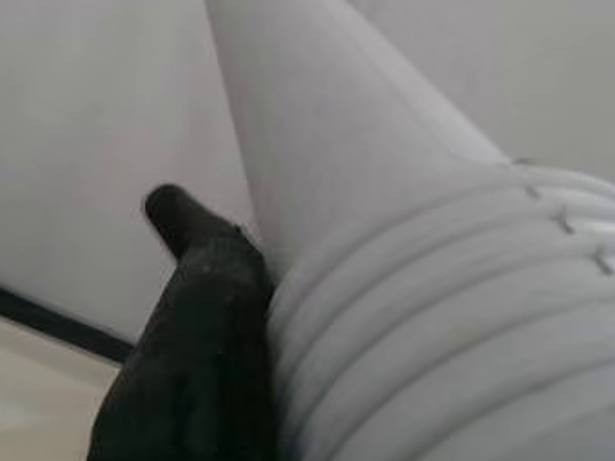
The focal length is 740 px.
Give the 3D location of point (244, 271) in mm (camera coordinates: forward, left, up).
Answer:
(75, 6, -4)

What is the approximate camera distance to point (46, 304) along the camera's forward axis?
80.9cm

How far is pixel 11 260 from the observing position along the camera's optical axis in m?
0.805

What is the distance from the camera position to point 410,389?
7.6 cm

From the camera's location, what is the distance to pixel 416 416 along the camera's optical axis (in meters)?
0.074

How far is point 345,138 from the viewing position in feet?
0.282

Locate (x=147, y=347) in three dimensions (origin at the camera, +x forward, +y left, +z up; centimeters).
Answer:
(6.8, 1.5, -1.1)

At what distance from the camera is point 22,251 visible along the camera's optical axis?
803 mm

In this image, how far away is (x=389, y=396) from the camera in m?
0.076

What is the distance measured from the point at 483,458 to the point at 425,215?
0.072 ft

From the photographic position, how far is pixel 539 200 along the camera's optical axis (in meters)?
0.075

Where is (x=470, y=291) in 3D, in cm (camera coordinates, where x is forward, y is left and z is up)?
(7.6, -1.6, -0.6)

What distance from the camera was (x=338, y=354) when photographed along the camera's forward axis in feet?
0.240
